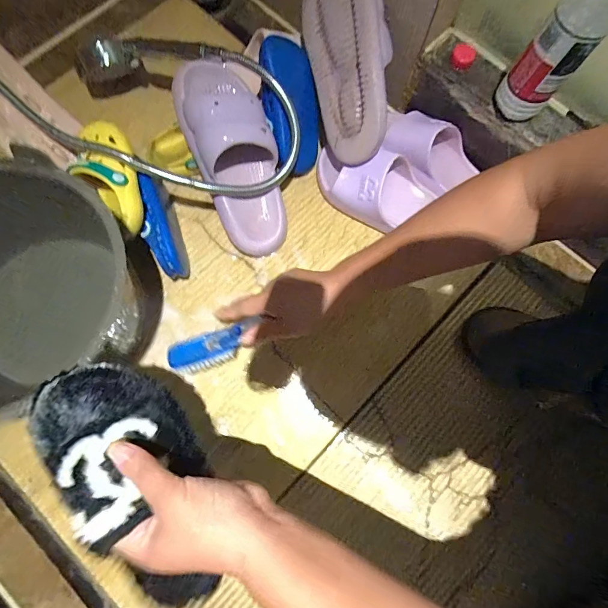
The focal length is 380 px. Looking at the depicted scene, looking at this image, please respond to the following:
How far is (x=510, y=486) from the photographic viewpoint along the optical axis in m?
0.491

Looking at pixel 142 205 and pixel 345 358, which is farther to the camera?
pixel 345 358

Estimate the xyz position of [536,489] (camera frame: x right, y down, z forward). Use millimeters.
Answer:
(297, 237, 480)

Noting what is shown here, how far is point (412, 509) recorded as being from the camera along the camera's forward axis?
1.620 feet

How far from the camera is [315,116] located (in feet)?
1.804

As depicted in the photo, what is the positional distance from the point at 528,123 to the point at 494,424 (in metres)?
0.409

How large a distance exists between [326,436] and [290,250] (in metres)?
0.274

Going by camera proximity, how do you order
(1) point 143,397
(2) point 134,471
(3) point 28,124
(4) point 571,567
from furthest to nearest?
(3) point 28,124
(4) point 571,567
(1) point 143,397
(2) point 134,471

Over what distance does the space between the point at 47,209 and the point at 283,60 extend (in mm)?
375

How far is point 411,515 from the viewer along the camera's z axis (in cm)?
49.2

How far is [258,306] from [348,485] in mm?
270

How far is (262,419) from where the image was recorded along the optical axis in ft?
1.696

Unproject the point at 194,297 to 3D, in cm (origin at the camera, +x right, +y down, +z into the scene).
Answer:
(-16.0, -0.9, 55.1)

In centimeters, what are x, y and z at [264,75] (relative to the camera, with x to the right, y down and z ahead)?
(-5.2, -30.5, 50.2)

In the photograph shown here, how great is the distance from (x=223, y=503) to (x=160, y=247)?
345 millimetres

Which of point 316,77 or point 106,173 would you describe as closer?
point 106,173

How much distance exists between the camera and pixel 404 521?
491 mm

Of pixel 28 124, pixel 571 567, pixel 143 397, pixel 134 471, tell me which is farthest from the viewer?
pixel 28 124

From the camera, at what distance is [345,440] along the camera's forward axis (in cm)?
51.0

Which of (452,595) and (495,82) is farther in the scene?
(495,82)

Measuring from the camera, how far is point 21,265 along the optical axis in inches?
18.77

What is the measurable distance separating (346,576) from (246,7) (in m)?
0.869

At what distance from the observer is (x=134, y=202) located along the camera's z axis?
0.478 metres
